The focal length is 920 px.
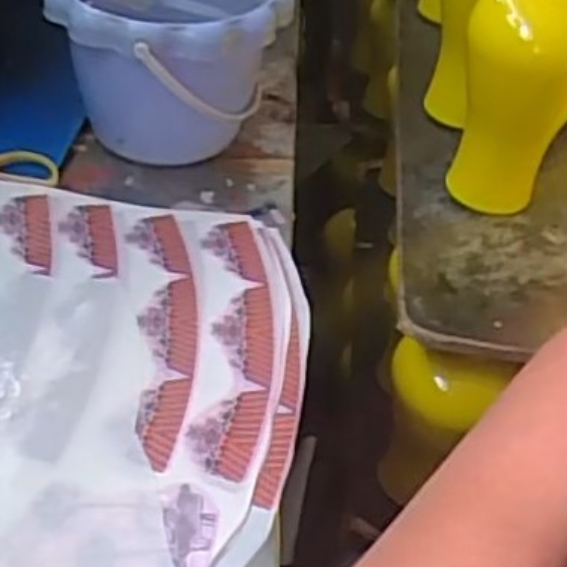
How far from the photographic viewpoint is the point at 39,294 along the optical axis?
1.733ft

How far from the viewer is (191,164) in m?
0.66

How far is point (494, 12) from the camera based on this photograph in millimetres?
730

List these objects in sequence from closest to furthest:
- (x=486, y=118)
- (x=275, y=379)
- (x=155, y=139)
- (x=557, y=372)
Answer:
(x=557, y=372) → (x=275, y=379) → (x=155, y=139) → (x=486, y=118)

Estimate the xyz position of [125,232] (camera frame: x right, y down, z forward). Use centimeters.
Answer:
(-10.1, -3.3, 58.4)

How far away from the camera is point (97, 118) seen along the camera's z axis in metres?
0.64

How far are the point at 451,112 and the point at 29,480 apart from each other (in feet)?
2.06

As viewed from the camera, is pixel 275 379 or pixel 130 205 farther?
pixel 130 205

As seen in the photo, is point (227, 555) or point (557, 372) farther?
point (227, 555)

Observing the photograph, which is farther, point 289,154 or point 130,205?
point 289,154

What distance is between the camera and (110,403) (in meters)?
0.47

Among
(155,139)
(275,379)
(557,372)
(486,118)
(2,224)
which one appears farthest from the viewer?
(486,118)

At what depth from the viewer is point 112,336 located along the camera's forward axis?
1.672 feet

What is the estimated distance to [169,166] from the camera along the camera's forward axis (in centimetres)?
65.1

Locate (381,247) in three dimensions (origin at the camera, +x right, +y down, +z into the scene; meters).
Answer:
(0.119, -0.044, 1.154)

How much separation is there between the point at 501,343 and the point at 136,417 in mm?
308

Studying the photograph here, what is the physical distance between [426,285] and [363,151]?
0.77m

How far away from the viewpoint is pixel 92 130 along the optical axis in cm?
66.5

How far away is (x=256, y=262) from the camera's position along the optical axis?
57.4 centimetres

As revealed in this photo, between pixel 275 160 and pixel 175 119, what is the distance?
95 mm

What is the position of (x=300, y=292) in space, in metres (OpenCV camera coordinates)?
(0.010, 0.006, 0.560)

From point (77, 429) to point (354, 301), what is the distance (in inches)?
30.32

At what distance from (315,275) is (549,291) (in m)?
0.53
